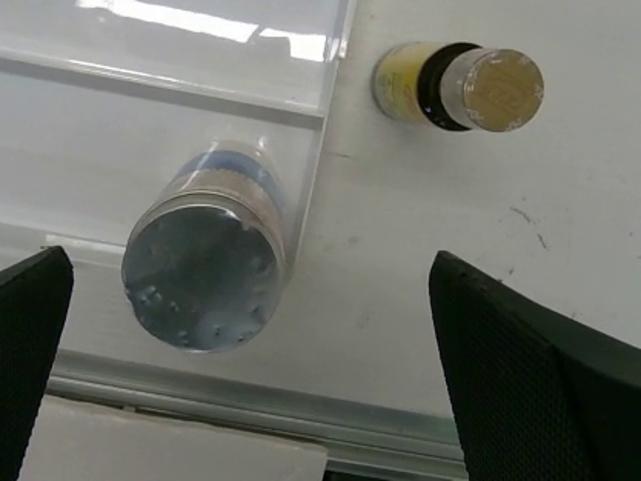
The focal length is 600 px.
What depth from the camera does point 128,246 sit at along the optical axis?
8.06 inches

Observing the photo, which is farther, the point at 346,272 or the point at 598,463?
the point at 346,272

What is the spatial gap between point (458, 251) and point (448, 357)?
248 millimetres

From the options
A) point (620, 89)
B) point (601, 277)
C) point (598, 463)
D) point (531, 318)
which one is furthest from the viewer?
point (601, 277)

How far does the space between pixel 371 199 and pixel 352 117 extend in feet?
0.17

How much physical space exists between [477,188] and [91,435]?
0.29 m

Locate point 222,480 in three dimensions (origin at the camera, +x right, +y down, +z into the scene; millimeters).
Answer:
(-66, 158, 405)

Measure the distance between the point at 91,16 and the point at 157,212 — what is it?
0.576 ft

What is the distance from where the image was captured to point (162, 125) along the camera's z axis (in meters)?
0.34

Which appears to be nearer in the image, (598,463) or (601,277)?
(598,463)

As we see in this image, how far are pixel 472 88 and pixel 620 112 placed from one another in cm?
20.4

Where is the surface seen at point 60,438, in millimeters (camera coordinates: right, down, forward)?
(-170, 129, 389)

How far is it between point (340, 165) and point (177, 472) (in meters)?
0.23

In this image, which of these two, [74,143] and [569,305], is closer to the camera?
[74,143]

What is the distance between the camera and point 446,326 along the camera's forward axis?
5.47 inches

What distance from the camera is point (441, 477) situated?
0.43 metres

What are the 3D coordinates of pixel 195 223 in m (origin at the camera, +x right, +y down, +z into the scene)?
(-0.043, -0.006, 0.204)

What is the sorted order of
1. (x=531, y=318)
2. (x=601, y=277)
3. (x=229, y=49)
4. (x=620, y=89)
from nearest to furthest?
(x=531, y=318) < (x=229, y=49) < (x=620, y=89) < (x=601, y=277)

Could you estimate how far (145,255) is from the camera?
205 millimetres

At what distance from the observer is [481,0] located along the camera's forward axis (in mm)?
338

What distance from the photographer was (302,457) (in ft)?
1.33

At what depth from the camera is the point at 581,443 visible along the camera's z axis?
0.08m

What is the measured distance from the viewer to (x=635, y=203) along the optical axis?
1.241 feet
